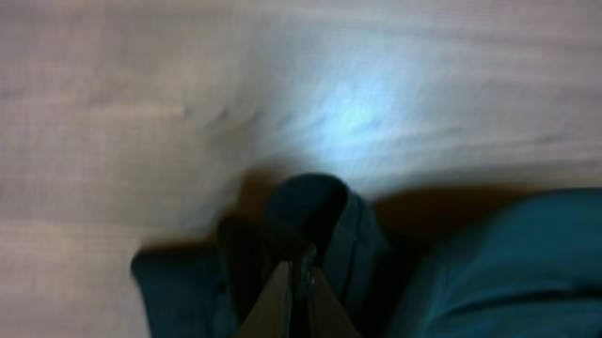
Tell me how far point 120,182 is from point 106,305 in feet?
0.422

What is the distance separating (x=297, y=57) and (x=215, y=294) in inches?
9.49

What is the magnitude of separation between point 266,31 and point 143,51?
11.4 centimetres

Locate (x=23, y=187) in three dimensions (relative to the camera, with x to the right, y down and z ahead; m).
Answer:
(-0.264, 0.017, 0.287)

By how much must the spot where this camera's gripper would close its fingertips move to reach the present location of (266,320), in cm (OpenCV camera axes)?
(-0.6, -0.4, -3.5)

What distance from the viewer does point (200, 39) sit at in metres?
0.278

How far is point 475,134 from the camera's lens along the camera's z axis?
0.988 ft

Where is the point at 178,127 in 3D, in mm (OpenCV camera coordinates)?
(-116, -40, 287)

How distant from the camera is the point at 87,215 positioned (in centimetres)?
29.3

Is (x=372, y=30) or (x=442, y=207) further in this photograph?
(x=442, y=207)

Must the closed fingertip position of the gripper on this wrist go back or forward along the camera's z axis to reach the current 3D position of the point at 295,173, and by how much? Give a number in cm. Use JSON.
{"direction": "forward", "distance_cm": 20.2}

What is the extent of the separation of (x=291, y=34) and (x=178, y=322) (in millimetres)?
302

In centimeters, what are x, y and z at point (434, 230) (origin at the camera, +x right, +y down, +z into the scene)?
(13.5, 6.2, 31.1)

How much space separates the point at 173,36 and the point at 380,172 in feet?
0.762

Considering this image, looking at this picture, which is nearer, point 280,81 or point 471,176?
point 280,81

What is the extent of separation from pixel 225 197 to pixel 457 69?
0.841 ft

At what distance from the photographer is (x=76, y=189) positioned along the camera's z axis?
0.290 meters

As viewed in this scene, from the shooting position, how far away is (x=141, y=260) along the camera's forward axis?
297mm

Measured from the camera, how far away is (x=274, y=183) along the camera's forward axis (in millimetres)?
298

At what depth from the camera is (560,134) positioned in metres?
0.305

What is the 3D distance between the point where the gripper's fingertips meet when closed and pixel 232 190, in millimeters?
213

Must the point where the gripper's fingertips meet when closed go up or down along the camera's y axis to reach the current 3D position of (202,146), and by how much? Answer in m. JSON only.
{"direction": "up", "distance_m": 0.056}

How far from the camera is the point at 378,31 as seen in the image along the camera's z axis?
285mm

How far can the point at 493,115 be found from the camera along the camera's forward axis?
300mm
